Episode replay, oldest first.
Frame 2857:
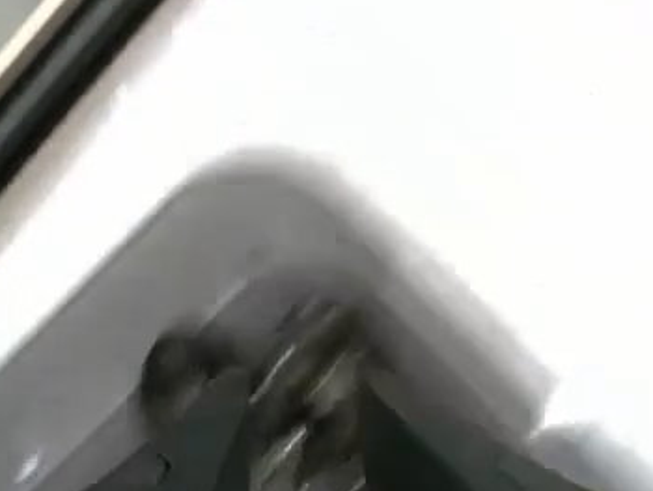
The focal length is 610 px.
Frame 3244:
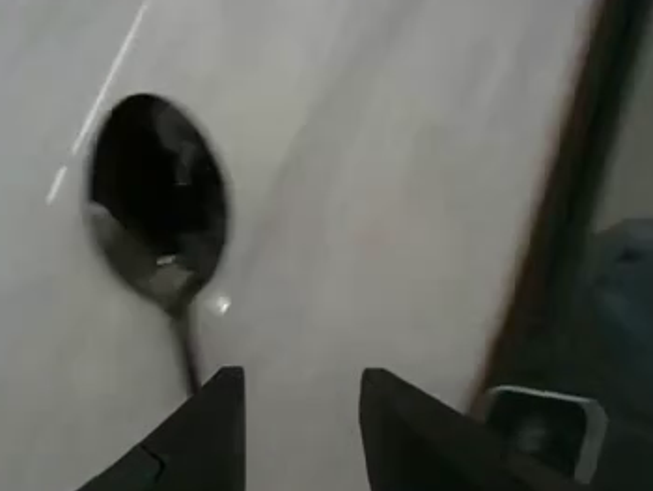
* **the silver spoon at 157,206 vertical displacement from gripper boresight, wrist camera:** 2.0 cm up
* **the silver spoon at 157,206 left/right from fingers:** 3.6 cm left
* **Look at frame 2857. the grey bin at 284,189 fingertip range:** 11.9 cm
